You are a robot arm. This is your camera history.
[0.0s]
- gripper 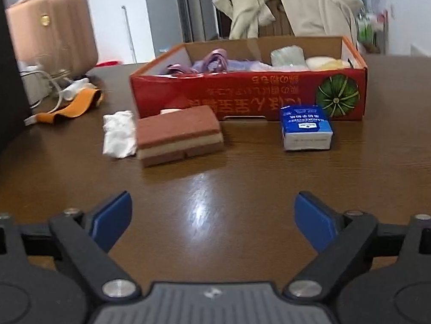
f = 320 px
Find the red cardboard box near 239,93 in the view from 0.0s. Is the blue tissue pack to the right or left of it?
right

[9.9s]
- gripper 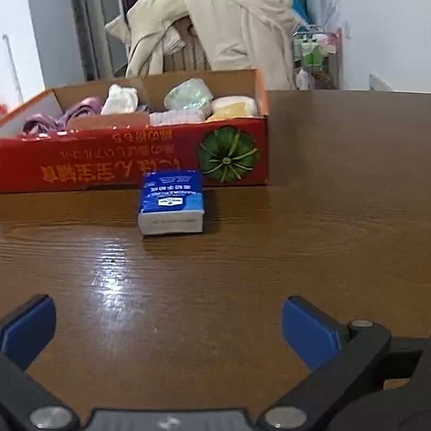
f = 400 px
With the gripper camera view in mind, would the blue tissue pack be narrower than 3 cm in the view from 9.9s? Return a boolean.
False

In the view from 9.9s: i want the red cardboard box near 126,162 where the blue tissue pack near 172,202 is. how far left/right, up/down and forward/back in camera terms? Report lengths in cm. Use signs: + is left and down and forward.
(-4.5, 3.9, -6.5)

